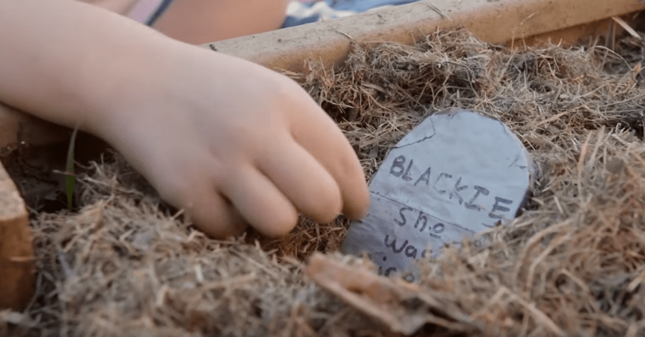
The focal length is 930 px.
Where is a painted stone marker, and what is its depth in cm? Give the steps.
Pixel: (440, 189)
Opposite edges: (348, 253), (514, 135)
Apparent span = sqrt((514 - 348)**2 + (253 - 135)**2) = 204 px
True span ~ 8.2 cm
Distance from the camera = focal length * true span / apparent span = 930 * 8.2 / 204 = 37.4 cm
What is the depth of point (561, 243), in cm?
31.5
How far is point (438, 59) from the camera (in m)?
0.44
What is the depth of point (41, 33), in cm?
34.1
